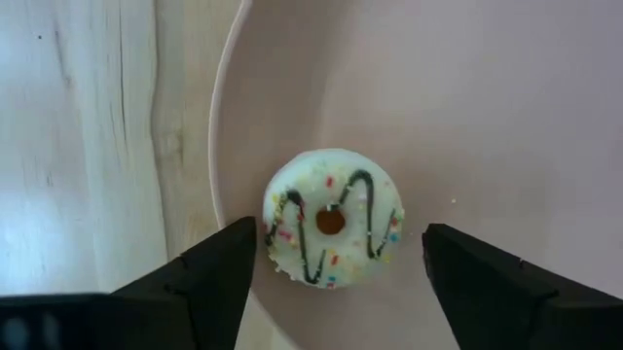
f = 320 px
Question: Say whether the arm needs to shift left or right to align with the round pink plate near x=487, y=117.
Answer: Right

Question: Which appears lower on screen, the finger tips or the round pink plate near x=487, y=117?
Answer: The finger tips

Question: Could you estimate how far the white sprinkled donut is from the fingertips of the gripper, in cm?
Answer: 1.8 cm

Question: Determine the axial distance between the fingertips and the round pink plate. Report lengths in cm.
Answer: 0.7 cm

